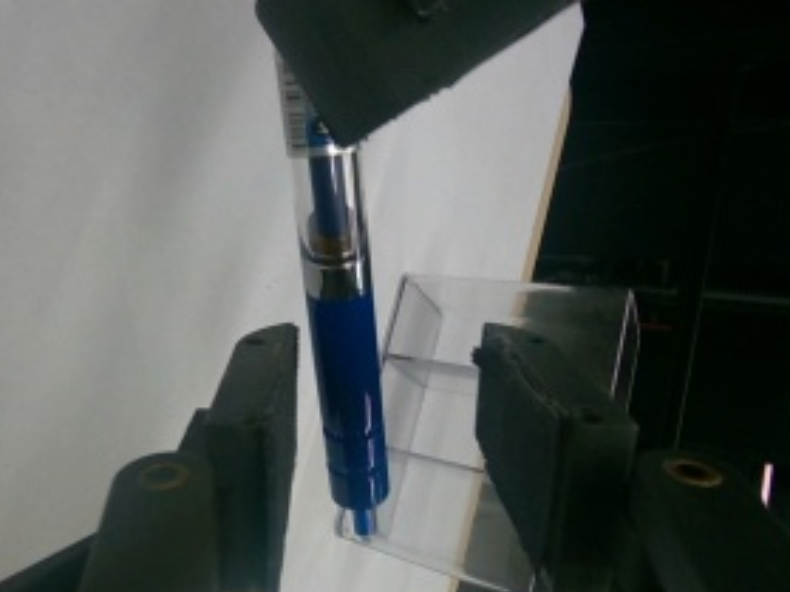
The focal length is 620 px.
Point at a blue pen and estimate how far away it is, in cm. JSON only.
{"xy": [335, 267], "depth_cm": 9.6}
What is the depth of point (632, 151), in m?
1.384
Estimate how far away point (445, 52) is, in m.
0.071
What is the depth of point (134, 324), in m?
0.162
